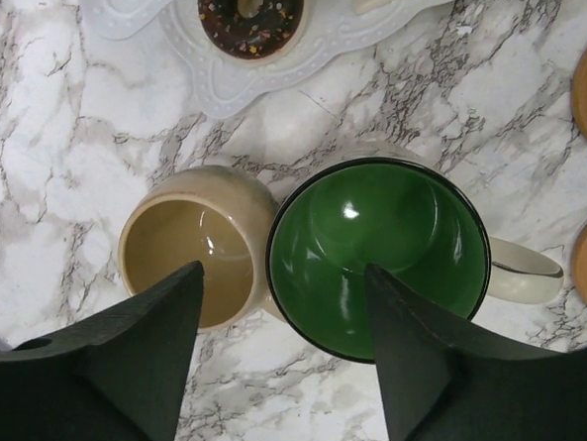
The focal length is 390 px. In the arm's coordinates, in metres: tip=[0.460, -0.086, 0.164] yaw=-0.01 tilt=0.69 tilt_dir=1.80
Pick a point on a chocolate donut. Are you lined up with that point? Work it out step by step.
Chocolate donut: at (249, 17)
Where the gripper would land if lowered vertically: (308, 235)
Offset right in the picture ≈ -0.044 m
Offset up in the picture ≈ 0.123 m
Picture right, in the arm's axes = (cos(yaw), sin(yaw)) = (cos(-0.01), sin(-0.01)) = (1.000, -0.010)
Picture up, in the arm's axes = (-sin(yaw), cos(yaw)) = (0.010, 1.000)
Move = offset right × picture right + offset up × picture up = -0.044 × (1.000, -0.010) + 0.123 × (0.010, 1.000) = (-0.043, 0.123) m
Goal = tip + move = (0.460, -0.086) + (-0.043, 0.123) = (0.417, 0.037) m
Distance to move = √((-0.043)² + 0.123²) = 0.130 m
Lined up (within 0.02 m)? 0.130 ≥ 0.02, so no
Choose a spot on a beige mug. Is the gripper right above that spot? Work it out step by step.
Beige mug: at (176, 227)
Where the gripper would land if lowered vertically: (308, 235)
Offset right in the picture ≈ -0.103 m
Offset up in the picture ≈ -0.011 m (measured in the arm's xy plane; from this camera angle, the point appears above the landing spot)
Picture right, in the arm's axes = (cos(yaw), sin(yaw)) = (cos(-0.01), sin(-0.01)) = (1.000, -0.010)
Picture up, in the arm's axes = (-sin(yaw), cos(yaw)) = (0.010, 1.000)
Move = offset right × picture right + offset up × picture up = -0.103 × (1.000, -0.010) + (-0.011) × (0.010, 1.000) = (-0.103, -0.010) m
Goal = tip + move = (0.460, -0.086) + (-0.103, -0.010) = (0.357, -0.096) m
Distance to move = √((-0.103)² + (-0.010)²) = 0.103 m
Lined up (within 0.02 m)? 0.103 ≥ 0.02, so no
